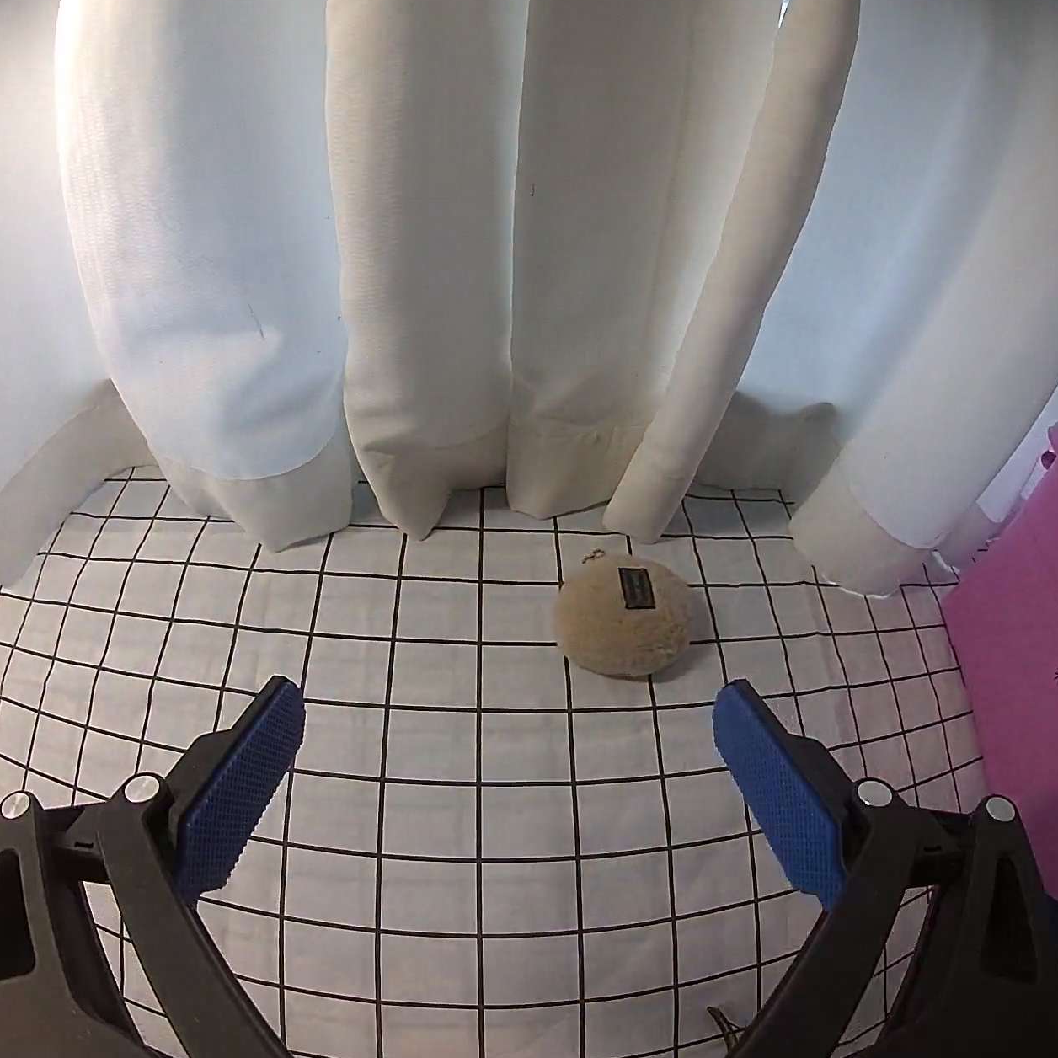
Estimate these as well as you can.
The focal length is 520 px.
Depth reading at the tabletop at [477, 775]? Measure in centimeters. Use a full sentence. The distance between the camera and the tabletop comes out to 23.9 cm.
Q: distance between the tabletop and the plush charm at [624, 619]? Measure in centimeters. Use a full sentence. The segment joining the tabletop and the plush charm has a length of 10.8 cm.
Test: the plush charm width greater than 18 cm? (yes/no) no
